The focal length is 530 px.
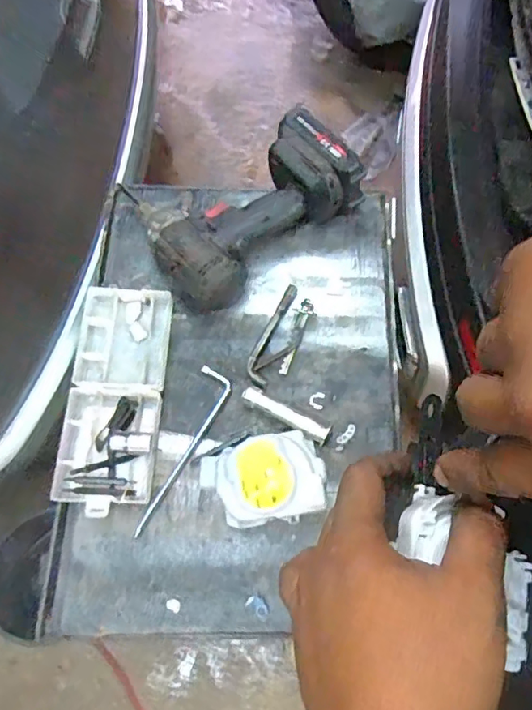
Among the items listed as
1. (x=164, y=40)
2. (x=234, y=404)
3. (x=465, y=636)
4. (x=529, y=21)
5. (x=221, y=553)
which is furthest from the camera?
(x=164, y=40)

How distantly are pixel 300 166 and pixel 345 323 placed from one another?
6.65 inches

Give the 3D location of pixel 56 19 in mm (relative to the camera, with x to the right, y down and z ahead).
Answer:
(-396, -639, 1090)

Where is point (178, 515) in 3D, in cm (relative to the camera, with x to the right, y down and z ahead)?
(-8.0, 15.2, 50.6)

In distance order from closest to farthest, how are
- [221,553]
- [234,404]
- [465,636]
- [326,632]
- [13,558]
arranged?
[465,636] < [326,632] < [221,553] < [234,404] < [13,558]

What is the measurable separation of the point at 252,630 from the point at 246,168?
1.477 metres

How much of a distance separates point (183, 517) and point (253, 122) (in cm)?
148.5

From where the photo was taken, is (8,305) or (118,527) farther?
(8,305)

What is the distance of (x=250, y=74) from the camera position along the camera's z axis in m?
1.762

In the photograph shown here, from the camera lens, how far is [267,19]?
70.42 inches

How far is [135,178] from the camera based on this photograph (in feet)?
5.568

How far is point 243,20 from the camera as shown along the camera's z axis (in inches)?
69.38

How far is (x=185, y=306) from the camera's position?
584 millimetres

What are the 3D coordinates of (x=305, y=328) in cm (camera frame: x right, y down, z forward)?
(4.4, -2.7, 56.7)

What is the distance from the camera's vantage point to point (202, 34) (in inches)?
69.36

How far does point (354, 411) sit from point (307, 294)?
0.141 metres

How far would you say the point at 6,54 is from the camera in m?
1.083

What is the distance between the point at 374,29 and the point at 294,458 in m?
1.551

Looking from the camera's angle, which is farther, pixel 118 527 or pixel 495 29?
pixel 495 29

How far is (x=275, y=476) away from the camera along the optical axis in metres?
0.473

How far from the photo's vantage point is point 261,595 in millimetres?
472

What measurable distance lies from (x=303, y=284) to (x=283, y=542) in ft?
0.886

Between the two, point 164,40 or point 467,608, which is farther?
point 164,40
